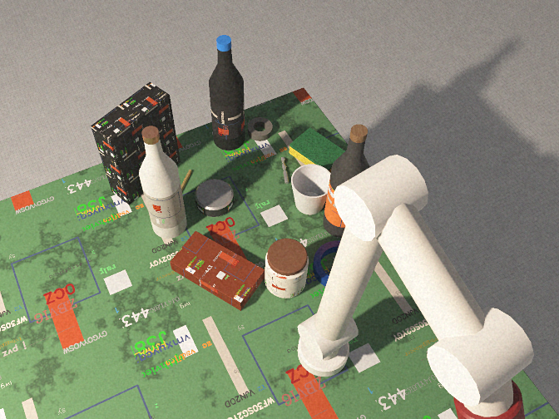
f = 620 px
Is the bottle @ (x=226, y=99) more distant from the camera than 3m? Yes or no?
No.
The bottle @ (x=226, y=99) and the sponge @ (x=315, y=150): distance, in meters?
0.25
Estimate depth: the spot at pixel (x=417, y=207). Measure in meters.
0.71
Range to the sponge @ (x=315, y=150), in meters?
1.43
Tell me the distance from the viewpoint to the spot at pixel (x=131, y=286). Measure in meters.
1.25
How much more distant from the viewpoint is the spot at pixel (x=26, y=125) than the spot at pixel (x=299, y=152), in meters?
1.13
For this photo, is the spot at pixel (x=186, y=184) or the spot at pixel (x=282, y=274) closer to the camera?
spot at pixel (x=282, y=274)
